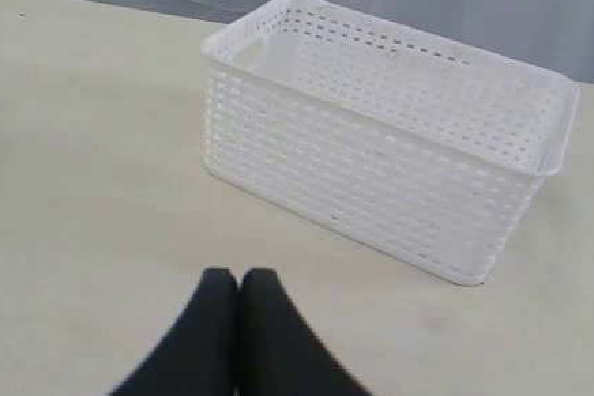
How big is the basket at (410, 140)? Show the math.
Physical span ≈ 19.2 cm
Edges: (209, 86), (539, 187)
Apparent span = sqrt((539 - 209)^2 + (187 - 86)^2) = 345 px
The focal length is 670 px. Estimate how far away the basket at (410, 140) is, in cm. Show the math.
Depth = focal length * physical span / apparent span = 670 * 19.2 / 345 = 37.3 cm
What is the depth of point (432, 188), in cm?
37.0
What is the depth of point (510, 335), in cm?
37.2
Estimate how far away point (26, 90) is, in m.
0.528
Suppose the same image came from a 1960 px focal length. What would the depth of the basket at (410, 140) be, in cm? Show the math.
Depth = focal length * physical span / apparent span = 1960 * 19.2 / 345 = 109.1 cm
